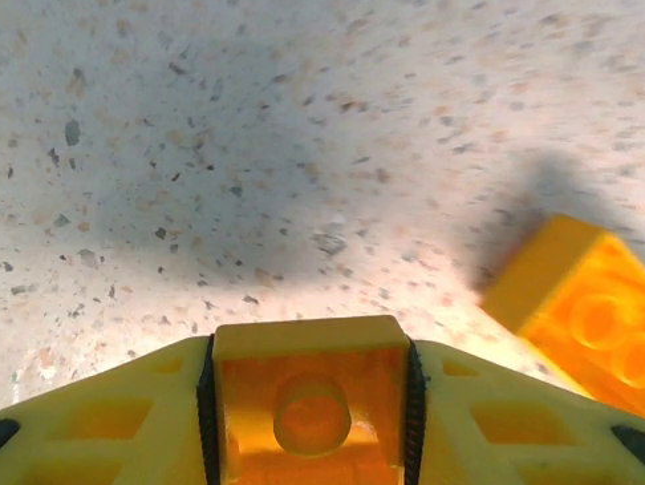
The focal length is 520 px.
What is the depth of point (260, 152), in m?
0.120
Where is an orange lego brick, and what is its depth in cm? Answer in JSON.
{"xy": [309, 391], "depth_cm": 7.7}
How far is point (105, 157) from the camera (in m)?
0.115
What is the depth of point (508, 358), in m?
0.141
